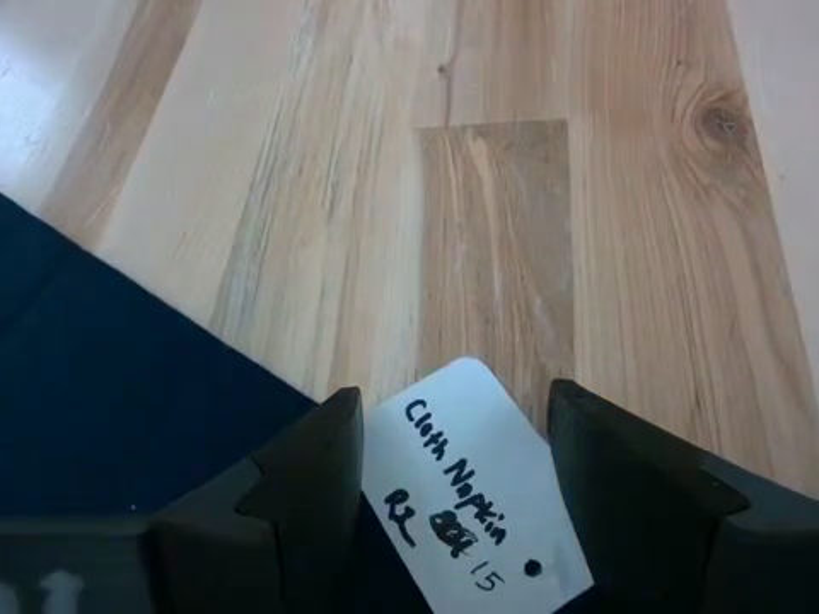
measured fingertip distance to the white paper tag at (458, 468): 0.011 meters.
